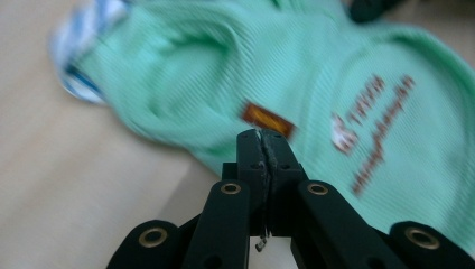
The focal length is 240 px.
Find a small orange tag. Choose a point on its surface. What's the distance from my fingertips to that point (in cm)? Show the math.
Where the fingertips would meet: at (258, 150), depth: about 11.4 cm
Small orange tag: at (268, 119), depth: about 11.3 cm
Ahead = object depth - fingertip depth = 11.3 - 11.4 = -0.1 cm
Right of the fingertips: about 0.5 cm
Down from the fingertips: about -1.5 cm
Distance = sqrt(ahead^2 + right^2 + down^2) = sqrt((-0.1)^2 + 0.5^2 + (-1.5)^2) = 1.6 cm
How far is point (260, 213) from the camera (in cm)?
7.9
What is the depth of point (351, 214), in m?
0.061
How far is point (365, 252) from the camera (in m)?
0.049
